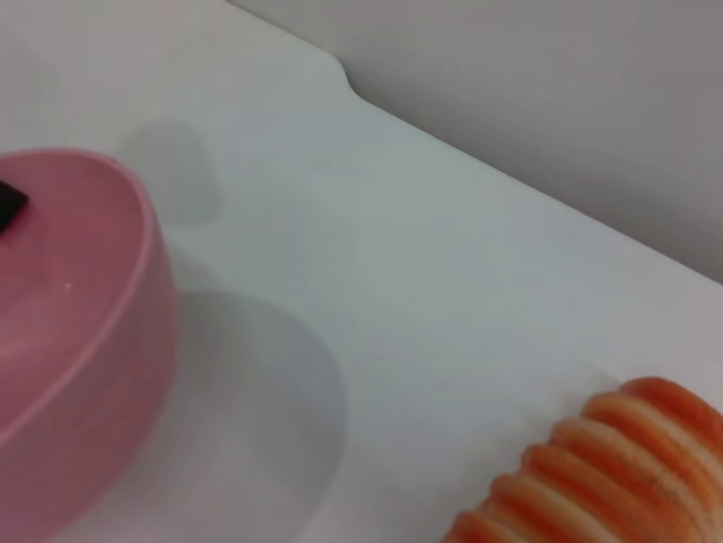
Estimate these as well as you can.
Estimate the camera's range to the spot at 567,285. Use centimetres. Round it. about 33cm
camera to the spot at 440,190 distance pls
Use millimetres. about 382mm
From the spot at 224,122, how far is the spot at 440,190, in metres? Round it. about 0.15m
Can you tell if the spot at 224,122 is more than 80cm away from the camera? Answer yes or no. no
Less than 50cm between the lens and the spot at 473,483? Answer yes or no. yes
